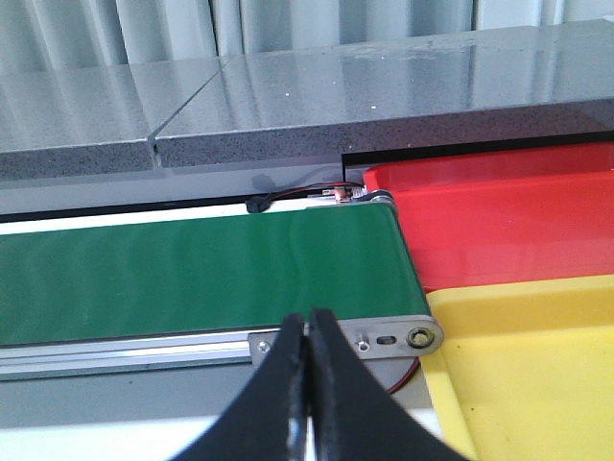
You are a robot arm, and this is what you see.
From the camera's point of view, is the spot at pixel (376, 255) or the spot at pixel (283, 203) farther away? Reply in plain English.
=> The spot at pixel (283, 203).
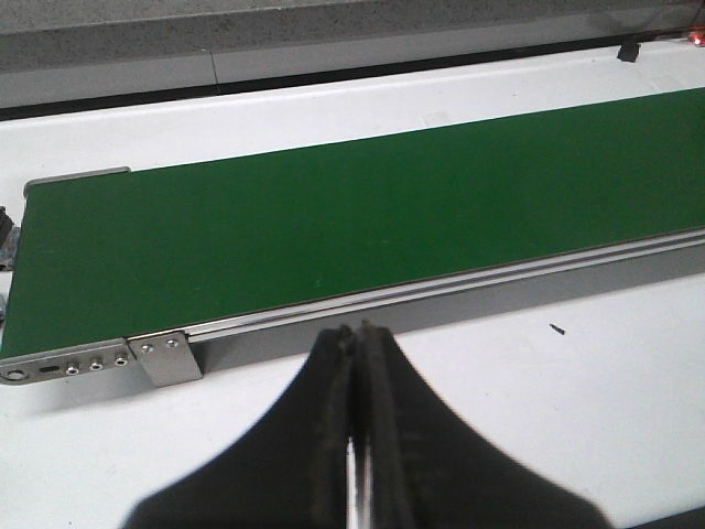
From the camera's point of view, is the spot at pixel (548, 162) or the spot at pixel (226, 301) farther away? Reply in plain English.
=> The spot at pixel (548, 162).
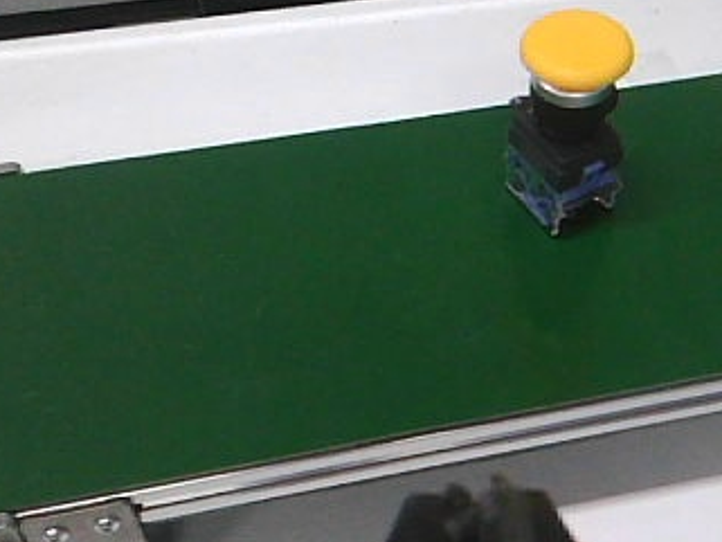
From the camera's point of view, is the spot at pixel (25, 3) or the spot at pixel (286, 367) farther away? Reply in plain English.
=> The spot at pixel (25, 3).
